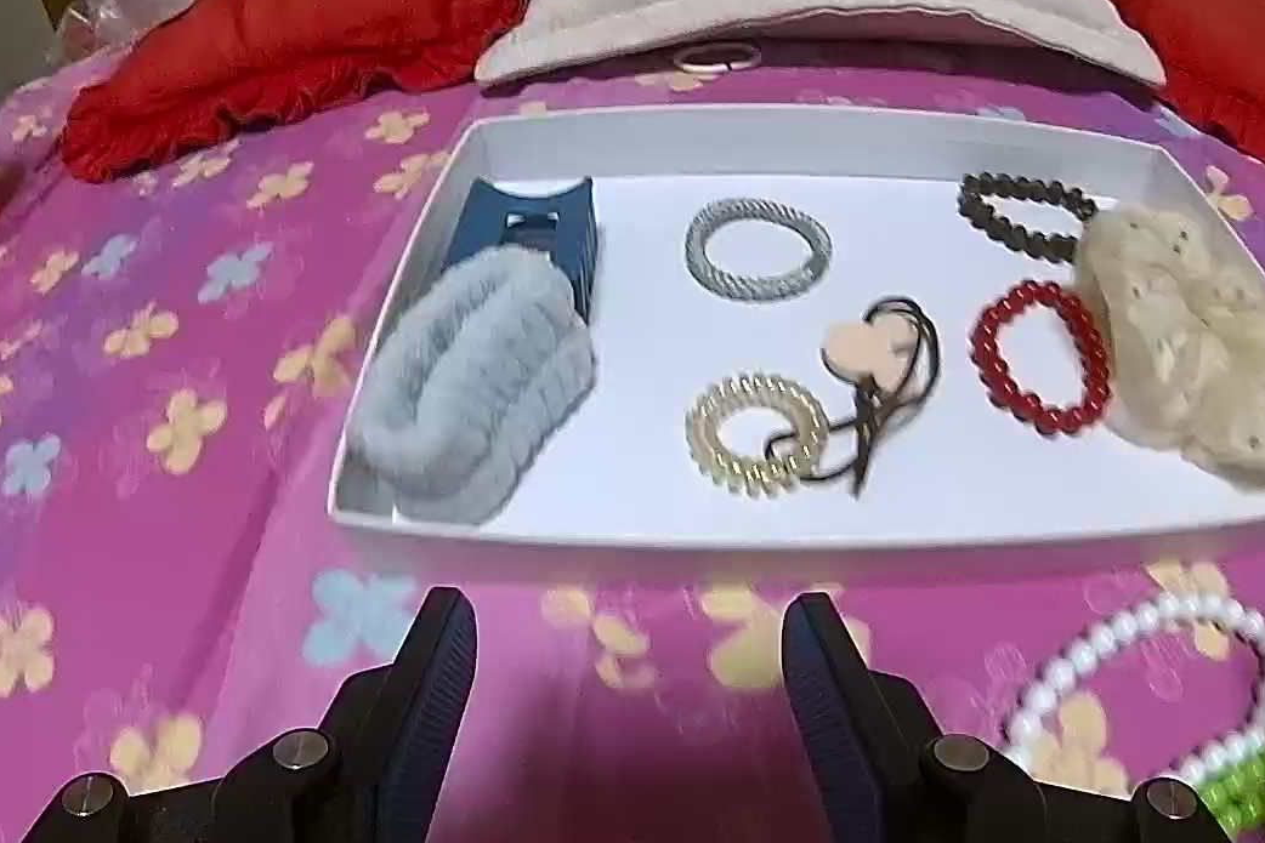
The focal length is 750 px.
(1) In the picture, would the white tray near (962, 479) be moved right or left to get to the fluffy grey scrunchie?
Solution: left
(2) Is the fluffy grey scrunchie narrow enough for a parallel gripper with a 200mm stroke? Reply YES or NO.
Solution: YES
